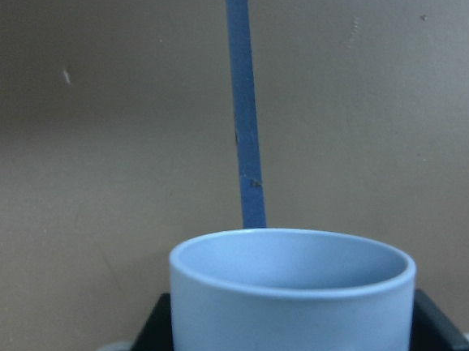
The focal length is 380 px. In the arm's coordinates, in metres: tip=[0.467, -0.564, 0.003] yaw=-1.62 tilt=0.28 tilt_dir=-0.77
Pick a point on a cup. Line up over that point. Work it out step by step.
Cup: pixel (288, 312)
Spot straight below the gripper: (289, 302)
Error right in the picture ≈ -0.016 m
Error up in the picture ≈ 0.013 m (measured in the arm's xy plane; from this camera angle, the point appears below the landing spot)
Picture right, in the arm's axes = (cos(yaw), sin(yaw)) = (cos(-1.62), sin(-1.62)) = (-0.049, -0.999)
Picture up, in the arm's axes = (-sin(yaw), cos(yaw)) = (0.999, -0.049)
Move = error right · picture right + error up · picture up = -0.016 · (-0.049, -0.999) + 0.013 · (0.999, -0.049) = (0.014, 0.015) m
Goal = tip + move = (0.467, -0.564) + (0.014, 0.015) = (0.481, -0.549) m
Length of the move = √(0.014² + 0.015²) = 0.021 m
Lined up to begin with (within 0.02 m)? 0.021 ≥ 0.02, so no
